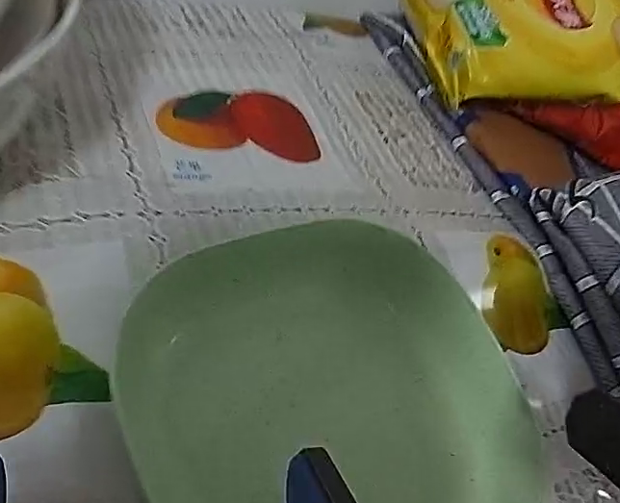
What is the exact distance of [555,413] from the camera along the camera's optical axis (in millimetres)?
261

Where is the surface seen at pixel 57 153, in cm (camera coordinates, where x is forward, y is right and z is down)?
(22.7, -10.2, -4.3)

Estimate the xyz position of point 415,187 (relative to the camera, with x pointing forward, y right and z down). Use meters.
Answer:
(0.310, 0.057, -0.034)

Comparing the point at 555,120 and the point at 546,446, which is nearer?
the point at 546,446

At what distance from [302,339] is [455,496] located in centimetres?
8.6

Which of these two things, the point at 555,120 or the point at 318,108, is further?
the point at 555,120

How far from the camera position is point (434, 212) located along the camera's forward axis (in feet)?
0.984

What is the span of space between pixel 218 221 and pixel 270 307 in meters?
0.048

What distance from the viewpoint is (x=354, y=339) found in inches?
8.77

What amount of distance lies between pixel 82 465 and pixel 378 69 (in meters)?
0.308

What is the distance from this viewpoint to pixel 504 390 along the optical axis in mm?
213

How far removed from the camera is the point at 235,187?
0.833ft

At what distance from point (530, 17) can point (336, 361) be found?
0.863 ft

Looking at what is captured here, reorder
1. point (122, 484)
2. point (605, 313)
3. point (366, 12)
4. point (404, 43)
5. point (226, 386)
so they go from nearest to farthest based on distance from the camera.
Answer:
1. point (122, 484)
2. point (226, 386)
3. point (605, 313)
4. point (404, 43)
5. point (366, 12)

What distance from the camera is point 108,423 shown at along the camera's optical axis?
0.170m

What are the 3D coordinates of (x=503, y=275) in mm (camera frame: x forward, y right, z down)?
(289, 99, 10)

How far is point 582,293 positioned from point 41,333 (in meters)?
0.257

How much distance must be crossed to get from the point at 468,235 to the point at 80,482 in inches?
8.58

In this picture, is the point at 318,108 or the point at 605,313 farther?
the point at 318,108

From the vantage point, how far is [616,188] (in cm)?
32.3

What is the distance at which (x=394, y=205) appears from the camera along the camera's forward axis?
290 millimetres

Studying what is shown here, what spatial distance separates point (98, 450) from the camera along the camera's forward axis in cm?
16.4

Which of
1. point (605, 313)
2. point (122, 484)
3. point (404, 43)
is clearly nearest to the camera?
point (122, 484)
